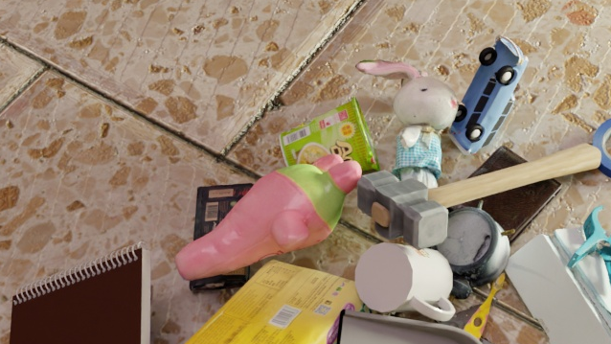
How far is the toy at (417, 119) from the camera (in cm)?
109.6
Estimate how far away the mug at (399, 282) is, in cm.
97.5
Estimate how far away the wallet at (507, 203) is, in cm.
109.5
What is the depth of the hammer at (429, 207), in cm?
102.8
